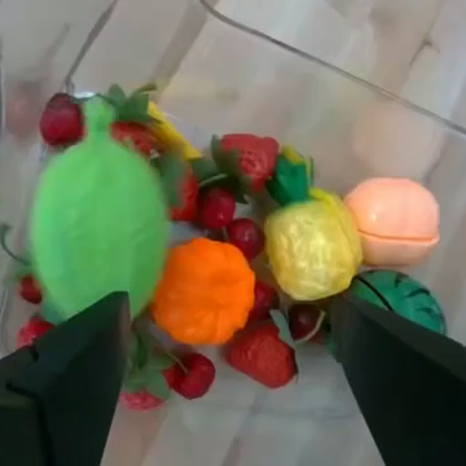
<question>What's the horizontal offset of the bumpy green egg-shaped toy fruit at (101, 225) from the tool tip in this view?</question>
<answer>I'd say 41 mm to the left.</answer>
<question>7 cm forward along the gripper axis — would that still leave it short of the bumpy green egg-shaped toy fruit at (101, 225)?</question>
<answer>no</answer>
